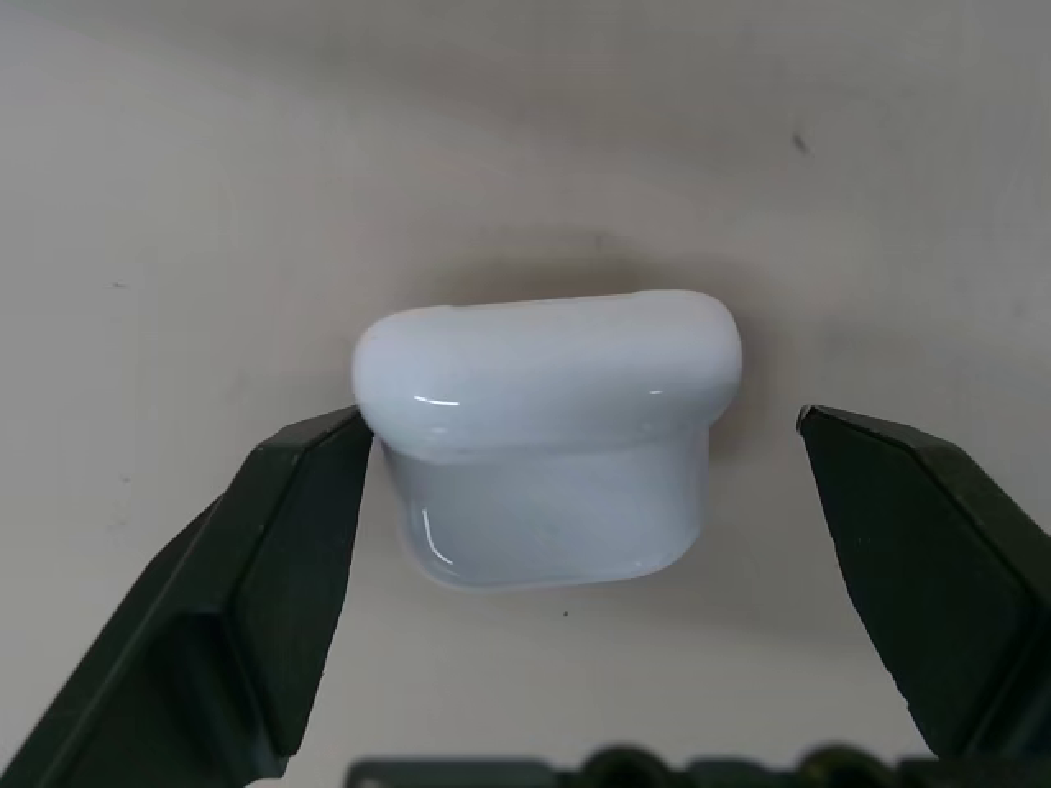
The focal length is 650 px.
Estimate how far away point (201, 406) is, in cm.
10.3
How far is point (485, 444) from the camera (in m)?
0.083
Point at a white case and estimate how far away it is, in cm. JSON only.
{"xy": [546, 435], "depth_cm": 8.3}
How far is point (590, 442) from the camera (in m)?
0.085
